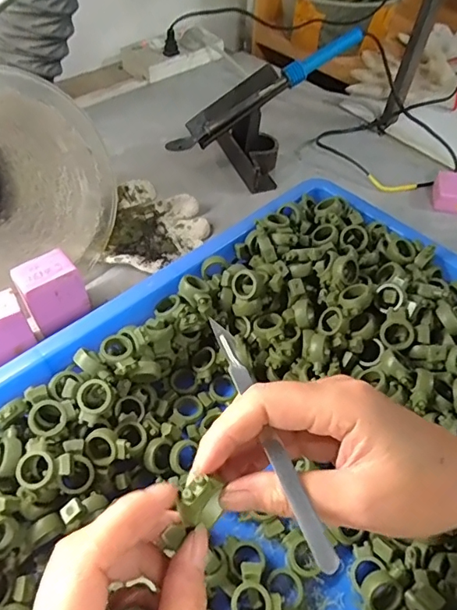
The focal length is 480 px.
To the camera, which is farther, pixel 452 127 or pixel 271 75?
pixel 452 127

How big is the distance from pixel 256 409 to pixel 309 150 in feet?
1.879

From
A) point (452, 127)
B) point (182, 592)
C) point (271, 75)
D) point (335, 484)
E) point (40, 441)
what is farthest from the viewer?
point (452, 127)

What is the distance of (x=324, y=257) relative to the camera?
434mm

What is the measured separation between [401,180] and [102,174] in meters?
0.426

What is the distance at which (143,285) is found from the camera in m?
0.427

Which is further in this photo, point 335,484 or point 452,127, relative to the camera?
point 452,127

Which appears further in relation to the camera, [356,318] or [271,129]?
[271,129]

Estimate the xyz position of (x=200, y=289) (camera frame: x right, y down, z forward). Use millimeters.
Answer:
(-25, -14, 426)

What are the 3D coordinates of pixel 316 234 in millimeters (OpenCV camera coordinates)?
(89, -71, 484)

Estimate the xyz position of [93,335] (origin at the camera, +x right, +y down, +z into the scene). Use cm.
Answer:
(-11.3, 2.5, 40.3)

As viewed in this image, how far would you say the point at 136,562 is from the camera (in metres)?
0.218

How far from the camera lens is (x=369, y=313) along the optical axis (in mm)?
409

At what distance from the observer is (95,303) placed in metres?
0.524

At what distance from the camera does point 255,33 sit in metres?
0.982

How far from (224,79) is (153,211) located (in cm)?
40.5

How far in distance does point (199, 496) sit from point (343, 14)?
3.141 ft

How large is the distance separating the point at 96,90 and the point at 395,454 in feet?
2.733

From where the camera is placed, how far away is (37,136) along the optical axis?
489 mm

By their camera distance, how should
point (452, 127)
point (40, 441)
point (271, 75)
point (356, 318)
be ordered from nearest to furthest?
point (40, 441) → point (356, 318) → point (271, 75) → point (452, 127)

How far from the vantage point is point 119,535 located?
0.631 feet

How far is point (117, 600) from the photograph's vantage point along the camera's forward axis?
0.728 feet

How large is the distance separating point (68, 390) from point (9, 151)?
304 millimetres
